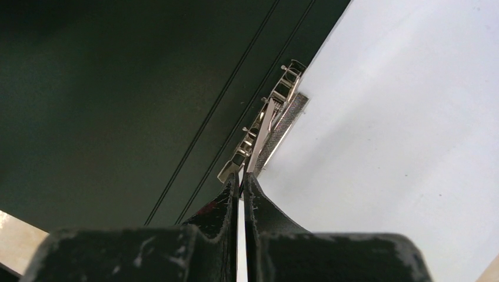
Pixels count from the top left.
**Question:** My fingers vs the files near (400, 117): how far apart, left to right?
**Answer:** Right: 11.3 cm

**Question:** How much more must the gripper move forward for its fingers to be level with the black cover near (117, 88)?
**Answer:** About 5.9 cm

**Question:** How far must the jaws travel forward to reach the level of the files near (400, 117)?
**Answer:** About 5.1 cm

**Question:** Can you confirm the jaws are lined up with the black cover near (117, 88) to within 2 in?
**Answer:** No

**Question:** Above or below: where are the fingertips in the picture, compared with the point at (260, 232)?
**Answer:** Above

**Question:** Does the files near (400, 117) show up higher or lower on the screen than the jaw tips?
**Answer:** Higher

